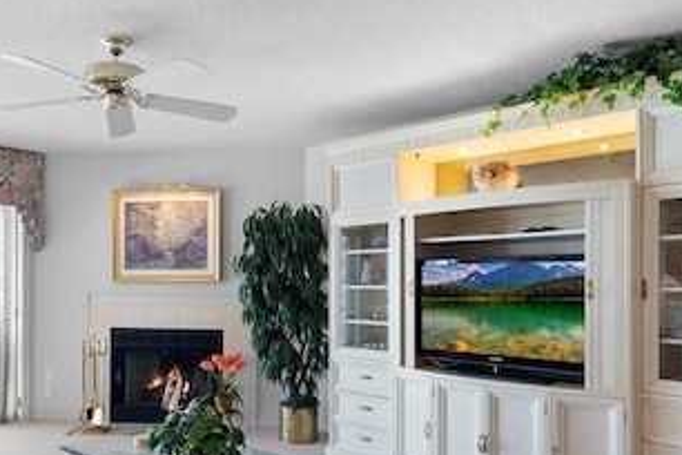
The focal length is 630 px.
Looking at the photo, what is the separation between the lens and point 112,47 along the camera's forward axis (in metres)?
2.71

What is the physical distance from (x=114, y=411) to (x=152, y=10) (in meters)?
3.60

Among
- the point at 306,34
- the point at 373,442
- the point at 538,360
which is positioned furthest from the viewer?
the point at 373,442

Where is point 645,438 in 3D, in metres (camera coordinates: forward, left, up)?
(3.06, -1.36, -0.98)

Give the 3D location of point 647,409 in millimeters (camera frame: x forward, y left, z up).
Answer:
(3074, -1371, -845)

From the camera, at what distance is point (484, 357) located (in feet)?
11.7

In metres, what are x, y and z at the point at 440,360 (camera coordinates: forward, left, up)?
(3.75, -0.55, -0.78)

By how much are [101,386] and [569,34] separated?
165 inches

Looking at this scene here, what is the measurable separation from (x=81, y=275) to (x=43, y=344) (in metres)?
0.69

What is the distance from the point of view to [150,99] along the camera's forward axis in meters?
2.79

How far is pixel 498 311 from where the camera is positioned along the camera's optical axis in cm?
354

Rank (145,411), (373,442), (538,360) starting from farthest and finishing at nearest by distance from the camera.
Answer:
1. (145,411)
2. (373,442)
3. (538,360)

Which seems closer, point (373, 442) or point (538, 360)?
point (538, 360)

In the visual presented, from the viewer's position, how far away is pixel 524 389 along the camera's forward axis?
3.26 m

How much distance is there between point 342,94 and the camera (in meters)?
3.77

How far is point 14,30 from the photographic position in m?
2.59

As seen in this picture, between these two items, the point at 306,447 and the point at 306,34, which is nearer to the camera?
the point at 306,34

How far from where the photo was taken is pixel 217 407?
2.71 meters

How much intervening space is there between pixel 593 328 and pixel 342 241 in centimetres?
174

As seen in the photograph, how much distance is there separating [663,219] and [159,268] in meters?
3.62

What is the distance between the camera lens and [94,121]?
13.8 ft

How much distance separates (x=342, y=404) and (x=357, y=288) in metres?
0.79
